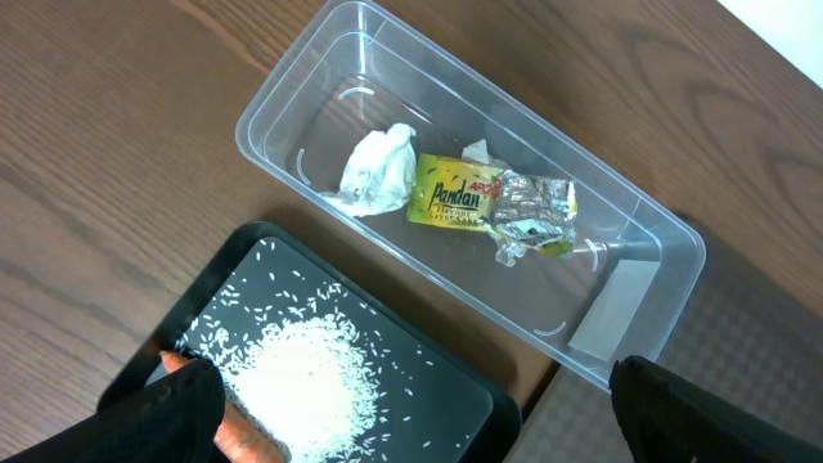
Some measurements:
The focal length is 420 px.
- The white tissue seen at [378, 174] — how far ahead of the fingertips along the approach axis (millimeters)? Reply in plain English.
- The fingertips would come level with the white tissue seen at [378, 174] after a forward move of 241 millimeters.
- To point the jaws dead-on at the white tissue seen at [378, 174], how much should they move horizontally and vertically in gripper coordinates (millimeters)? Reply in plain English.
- The alignment correction needed for the white tissue seen at [378, 174] in the gripper's frame is 28 millimeters left and 31 millimeters down.
